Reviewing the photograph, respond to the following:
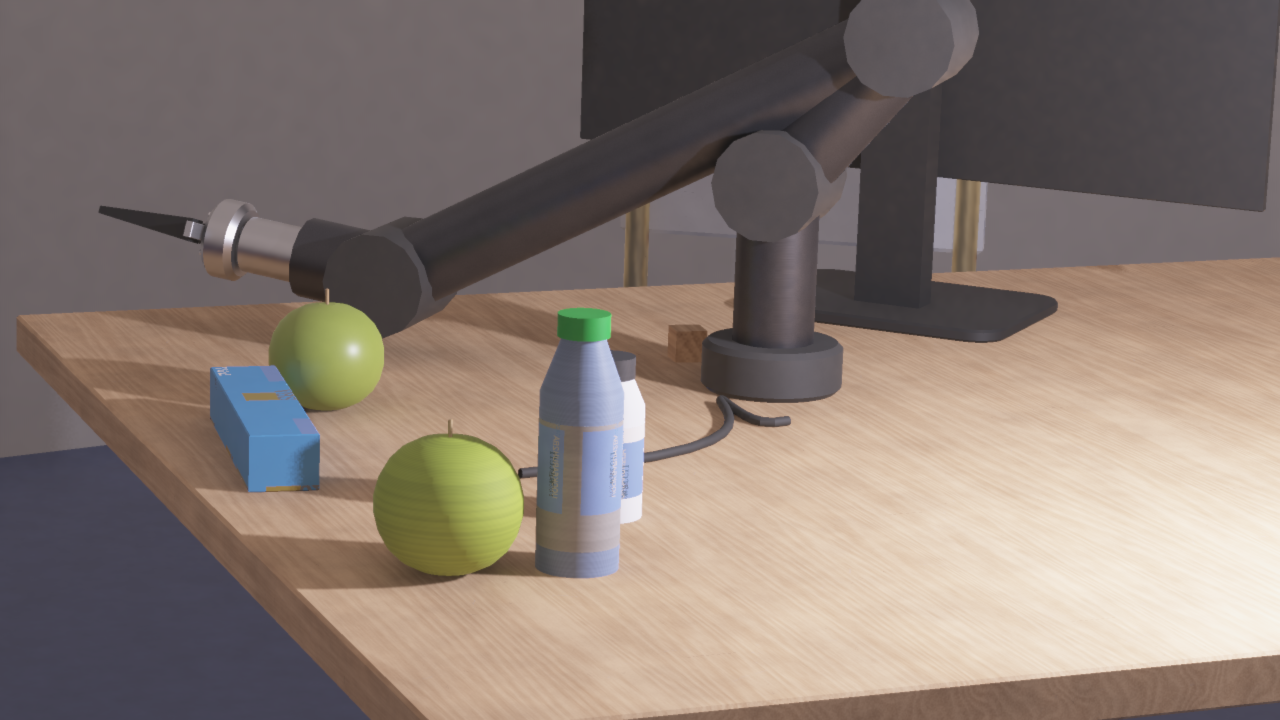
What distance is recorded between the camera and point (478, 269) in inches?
91.59

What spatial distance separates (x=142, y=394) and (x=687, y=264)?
3795 mm

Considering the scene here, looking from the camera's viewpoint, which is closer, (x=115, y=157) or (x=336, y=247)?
(x=336, y=247)

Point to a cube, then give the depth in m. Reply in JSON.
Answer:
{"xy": [685, 342], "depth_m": 2.374}

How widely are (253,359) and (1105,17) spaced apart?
2.278 ft

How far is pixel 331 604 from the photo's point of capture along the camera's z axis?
1.76 m

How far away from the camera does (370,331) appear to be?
7.142 feet

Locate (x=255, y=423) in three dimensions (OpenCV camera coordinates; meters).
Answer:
(-0.237, 0.039, 2.002)

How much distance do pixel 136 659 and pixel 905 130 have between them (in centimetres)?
203.3

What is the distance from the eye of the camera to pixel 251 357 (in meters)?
2.35

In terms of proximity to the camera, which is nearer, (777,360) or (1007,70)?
(777,360)

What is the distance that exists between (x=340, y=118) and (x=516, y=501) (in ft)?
12.34

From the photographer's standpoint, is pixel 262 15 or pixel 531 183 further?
pixel 262 15

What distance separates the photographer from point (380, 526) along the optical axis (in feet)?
5.92

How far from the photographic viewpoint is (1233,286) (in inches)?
107.73

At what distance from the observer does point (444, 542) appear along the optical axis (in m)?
1.78

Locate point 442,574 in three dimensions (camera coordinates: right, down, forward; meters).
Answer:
(-0.110, 0.119, 1.809)

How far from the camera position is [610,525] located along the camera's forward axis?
1.83 metres

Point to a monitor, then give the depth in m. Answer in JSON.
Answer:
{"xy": [992, 121], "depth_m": 2.522}
